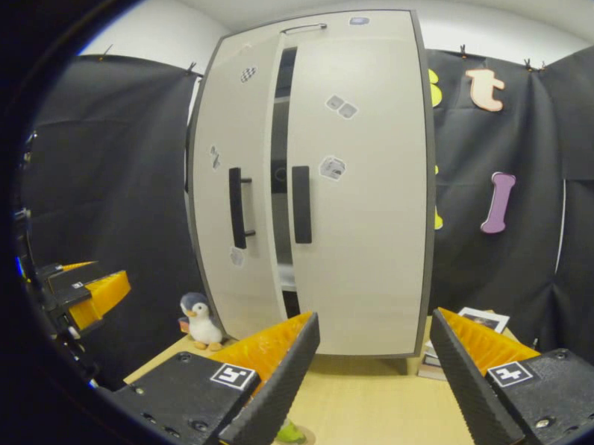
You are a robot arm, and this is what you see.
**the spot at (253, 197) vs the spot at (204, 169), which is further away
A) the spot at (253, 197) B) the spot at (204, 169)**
B)

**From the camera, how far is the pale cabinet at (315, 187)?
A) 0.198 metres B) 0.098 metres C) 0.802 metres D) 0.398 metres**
D)

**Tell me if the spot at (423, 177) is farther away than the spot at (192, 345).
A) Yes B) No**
B)

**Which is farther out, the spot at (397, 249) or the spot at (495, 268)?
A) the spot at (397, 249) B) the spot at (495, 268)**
B)

